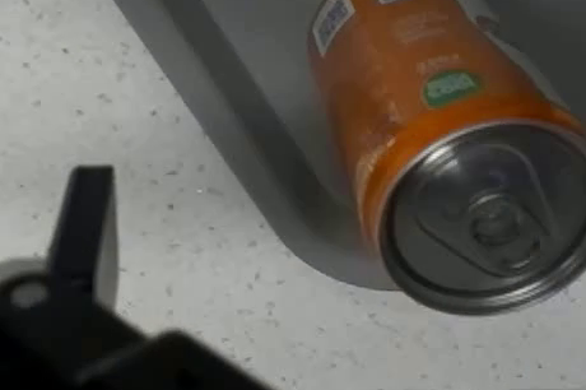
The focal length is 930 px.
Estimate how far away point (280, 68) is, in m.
0.306
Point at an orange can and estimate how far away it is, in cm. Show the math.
Pixel: (424, 66)
Edge pixels: (352, 208), (531, 74)
Size in the image = √((531 − 352)² + (208 − 74)²) = 224 px
Actual size ≈ 5.1 cm
Distance from the camera = focal length × actual size ÷ size in the image = 930 × 5.1 ÷ 224 = 21.2 cm
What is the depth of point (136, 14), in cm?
27.9
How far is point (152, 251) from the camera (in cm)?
34.2
